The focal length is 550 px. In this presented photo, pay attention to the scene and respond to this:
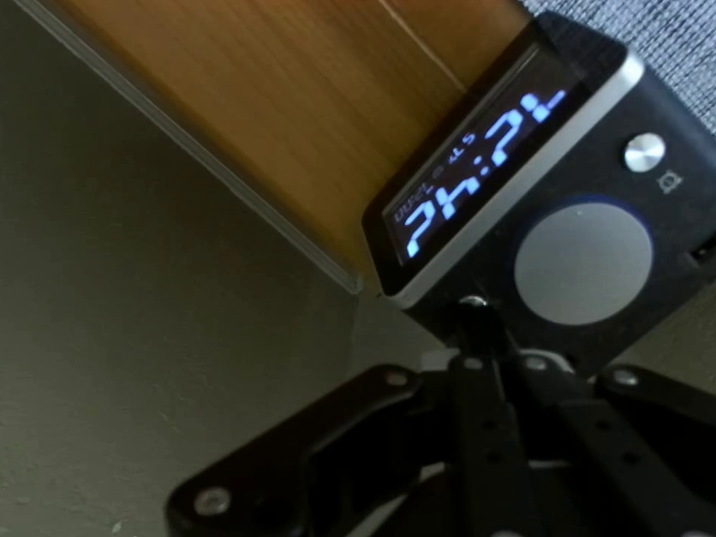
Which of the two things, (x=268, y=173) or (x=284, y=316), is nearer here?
(x=268, y=173)

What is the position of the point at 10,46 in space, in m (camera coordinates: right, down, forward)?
(-0.367, -0.234, 0.593)

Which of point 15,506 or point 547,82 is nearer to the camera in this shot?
point 547,82

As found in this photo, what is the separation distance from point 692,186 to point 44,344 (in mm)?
403

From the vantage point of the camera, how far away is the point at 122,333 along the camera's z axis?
0.451 metres

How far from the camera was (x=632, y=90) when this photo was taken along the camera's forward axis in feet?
0.457

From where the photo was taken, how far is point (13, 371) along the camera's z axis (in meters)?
0.362

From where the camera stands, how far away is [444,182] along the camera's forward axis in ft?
0.613

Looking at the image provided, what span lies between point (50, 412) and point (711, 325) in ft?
1.359

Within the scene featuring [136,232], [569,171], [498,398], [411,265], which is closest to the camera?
[498,398]

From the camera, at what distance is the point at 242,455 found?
0.097 m

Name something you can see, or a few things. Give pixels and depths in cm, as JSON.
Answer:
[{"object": "clock", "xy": [552, 192], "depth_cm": 15.2}, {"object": "lit display", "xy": [485, 160], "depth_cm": 17.2}, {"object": "wooden table", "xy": [343, 74], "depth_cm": 20.5}, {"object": "round grey disc", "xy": [584, 262], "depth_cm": 15.7}]

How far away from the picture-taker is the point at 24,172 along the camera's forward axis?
484mm

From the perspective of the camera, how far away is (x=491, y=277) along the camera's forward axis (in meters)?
0.164

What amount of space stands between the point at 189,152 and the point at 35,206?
29.7cm

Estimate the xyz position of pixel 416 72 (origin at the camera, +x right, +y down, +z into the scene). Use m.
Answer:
(0.022, -0.073, 0.203)

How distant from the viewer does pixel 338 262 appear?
2.734 ft

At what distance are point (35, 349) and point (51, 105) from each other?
0.313m
